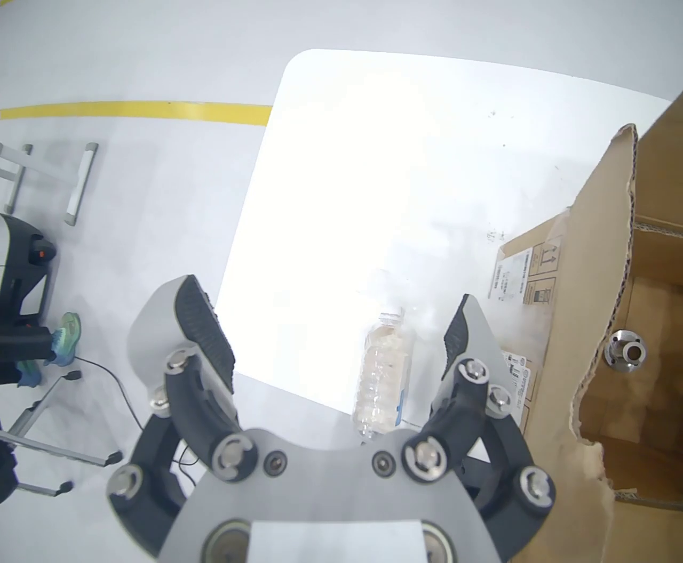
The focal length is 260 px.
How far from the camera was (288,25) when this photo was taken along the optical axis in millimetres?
1168

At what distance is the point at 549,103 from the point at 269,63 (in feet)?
4.237

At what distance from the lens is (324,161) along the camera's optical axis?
0.426m

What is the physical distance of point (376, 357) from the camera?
0.352 m

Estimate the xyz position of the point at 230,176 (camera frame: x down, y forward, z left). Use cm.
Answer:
(-49.7, 115.3, 46.7)

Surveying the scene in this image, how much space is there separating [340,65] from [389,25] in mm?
1025

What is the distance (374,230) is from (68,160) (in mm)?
2023

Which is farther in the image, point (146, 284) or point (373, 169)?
point (146, 284)

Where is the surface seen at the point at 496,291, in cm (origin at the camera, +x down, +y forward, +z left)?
(0.9, 33.9, -22.1)

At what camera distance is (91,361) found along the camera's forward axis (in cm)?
122.4

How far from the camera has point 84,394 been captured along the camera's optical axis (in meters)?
1.219

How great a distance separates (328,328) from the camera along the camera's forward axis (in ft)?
1.315

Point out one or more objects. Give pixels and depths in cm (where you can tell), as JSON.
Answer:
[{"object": "clear plastic bottle", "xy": [382, 384]}, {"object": "white rounded-corner table", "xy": [348, 187], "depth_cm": 41.5}, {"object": "open brown cardboard box", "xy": [602, 255]}]

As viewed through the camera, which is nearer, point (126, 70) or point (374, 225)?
point (374, 225)

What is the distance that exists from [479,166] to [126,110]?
1850 millimetres

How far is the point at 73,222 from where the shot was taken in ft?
4.328

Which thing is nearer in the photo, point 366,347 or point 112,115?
point 366,347

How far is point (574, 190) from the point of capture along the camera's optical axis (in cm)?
34.3
